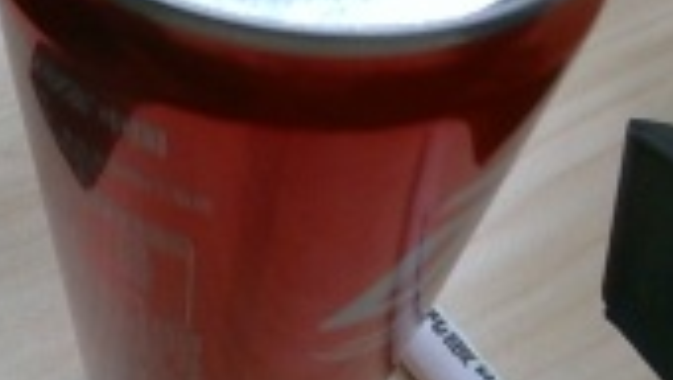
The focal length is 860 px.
I wonder if the surface at x=417, y=378 is further away from the camera than the surface at x=184, y=77. Write 1 for yes and 0 for no.
1

Pick the farther one: the surface at x=350, y=69 or the surface at x=306, y=362.
The surface at x=306, y=362

Who is nearer to the camera, the surface at x=469, y=366 or the surface at x=199, y=354?
The surface at x=199, y=354

